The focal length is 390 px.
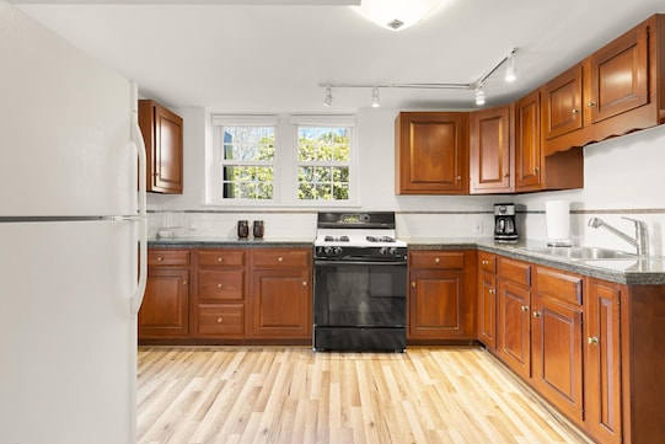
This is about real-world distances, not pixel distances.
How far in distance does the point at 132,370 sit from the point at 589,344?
200 centimetres

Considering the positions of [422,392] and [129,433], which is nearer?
[129,433]

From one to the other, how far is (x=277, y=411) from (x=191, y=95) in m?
2.71

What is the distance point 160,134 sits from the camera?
3.39 m

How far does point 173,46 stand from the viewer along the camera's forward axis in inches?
94.8

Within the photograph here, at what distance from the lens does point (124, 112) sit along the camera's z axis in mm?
1130

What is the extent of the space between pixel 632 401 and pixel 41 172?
223 centimetres

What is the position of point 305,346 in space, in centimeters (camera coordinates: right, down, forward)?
(-24, 108, 340)

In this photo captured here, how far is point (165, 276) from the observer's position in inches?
132

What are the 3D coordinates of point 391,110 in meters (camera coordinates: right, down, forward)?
(0.60, -1.13, 3.87)

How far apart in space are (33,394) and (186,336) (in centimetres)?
272

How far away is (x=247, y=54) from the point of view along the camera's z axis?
2.52 meters

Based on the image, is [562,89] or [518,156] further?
[518,156]

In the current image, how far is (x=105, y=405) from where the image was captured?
1.06 metres

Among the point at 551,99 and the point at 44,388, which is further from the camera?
the point at 551,99

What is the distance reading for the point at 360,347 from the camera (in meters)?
3.26

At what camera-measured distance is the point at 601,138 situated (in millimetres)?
2260

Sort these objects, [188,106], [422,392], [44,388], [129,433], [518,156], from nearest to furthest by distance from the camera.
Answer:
[44,388], [129,433], [422,392], [518,156], [188,106]

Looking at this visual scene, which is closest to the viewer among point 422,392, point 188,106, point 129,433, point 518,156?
point 129,433

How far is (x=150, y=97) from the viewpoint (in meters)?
3.56

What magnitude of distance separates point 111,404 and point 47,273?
473mm

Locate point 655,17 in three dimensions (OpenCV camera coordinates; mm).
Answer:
(1529, -966, 1805)

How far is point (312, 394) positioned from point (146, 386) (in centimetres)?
111
